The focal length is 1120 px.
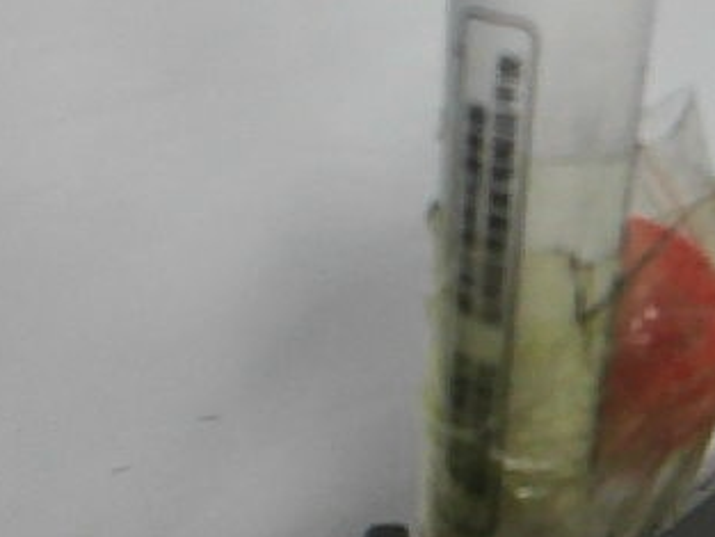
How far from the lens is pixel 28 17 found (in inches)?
7.07

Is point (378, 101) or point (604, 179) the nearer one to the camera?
point (604, 179)

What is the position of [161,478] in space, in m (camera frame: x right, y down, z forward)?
(-0.038, 0.041, 0.225)

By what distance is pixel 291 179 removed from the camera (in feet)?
0.654

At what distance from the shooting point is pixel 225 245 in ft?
0.668

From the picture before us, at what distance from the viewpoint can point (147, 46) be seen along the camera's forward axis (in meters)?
0.184

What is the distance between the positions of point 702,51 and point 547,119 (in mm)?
136

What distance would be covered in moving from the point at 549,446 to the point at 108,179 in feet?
0.400

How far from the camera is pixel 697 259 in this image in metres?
0.103

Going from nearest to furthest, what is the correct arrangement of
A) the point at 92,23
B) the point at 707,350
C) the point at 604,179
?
1. the point at 604,179
2. the point at 707,350
3. the point at 92,23

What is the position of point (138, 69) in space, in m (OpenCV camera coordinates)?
(-0.034, -0.031, 0.186)

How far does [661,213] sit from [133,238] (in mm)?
121

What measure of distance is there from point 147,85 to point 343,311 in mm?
55

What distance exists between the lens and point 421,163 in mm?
202

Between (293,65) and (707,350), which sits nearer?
(707,350)

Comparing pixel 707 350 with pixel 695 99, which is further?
pixel 695 99

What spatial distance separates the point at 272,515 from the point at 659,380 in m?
0.147

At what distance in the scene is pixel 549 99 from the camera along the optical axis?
0.253 feet

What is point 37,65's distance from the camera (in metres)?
0.183

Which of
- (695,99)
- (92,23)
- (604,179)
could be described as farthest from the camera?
(695,99)

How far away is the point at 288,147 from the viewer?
0.644 feet

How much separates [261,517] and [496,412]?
15.5cm

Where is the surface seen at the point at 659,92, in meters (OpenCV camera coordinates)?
(0.055, -0.032, 0.203)
